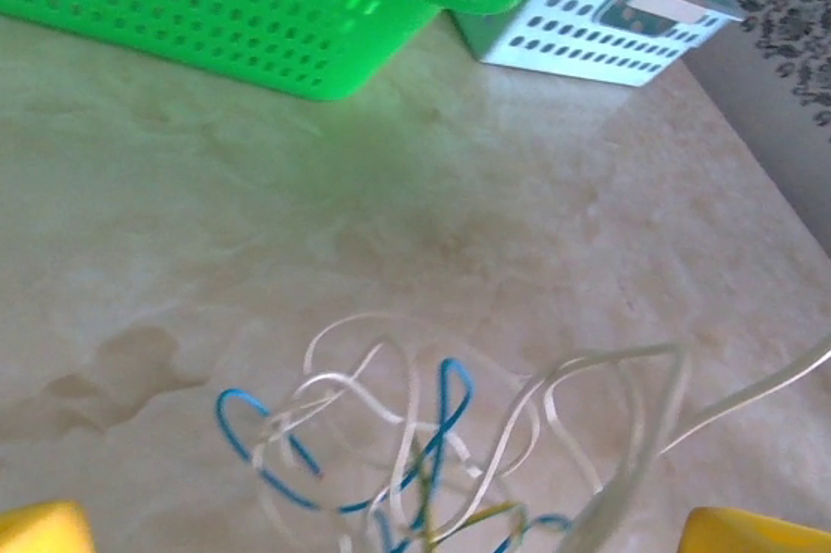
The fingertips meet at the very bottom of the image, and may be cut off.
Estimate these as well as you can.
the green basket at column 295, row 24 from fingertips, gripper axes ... 3.4 cm left; 7.5 cm up; 17.7 cm forward.
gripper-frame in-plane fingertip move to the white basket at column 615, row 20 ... 14.3 cm right; 8.1 cm up.
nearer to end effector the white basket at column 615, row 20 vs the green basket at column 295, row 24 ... The green basket.
